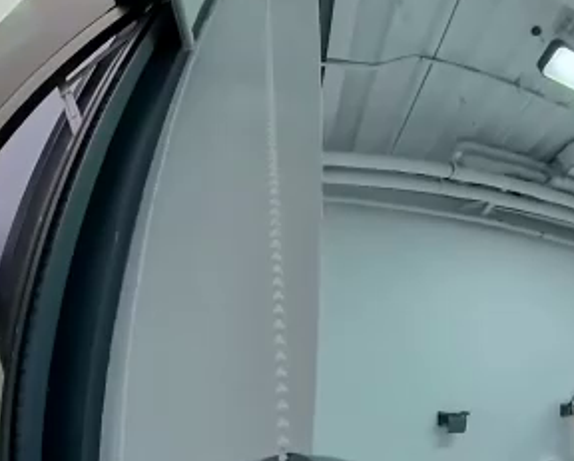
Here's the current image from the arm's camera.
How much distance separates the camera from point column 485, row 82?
Point column 485, row 82 sits about 62.0 inches away.
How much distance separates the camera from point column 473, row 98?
Point column 473, row 98 sits about 66.4 inches away.
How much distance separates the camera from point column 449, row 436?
Point column 449, row 436 sits about 56.4 inches away.
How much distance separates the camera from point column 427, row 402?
Point column 427, row 402 sits about 60.7 inches away.
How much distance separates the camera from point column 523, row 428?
Point column 523, row 428 sits about 56.8 inches away.
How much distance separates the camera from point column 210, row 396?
Point column 210, row 396 sits about 10.2 inches away.
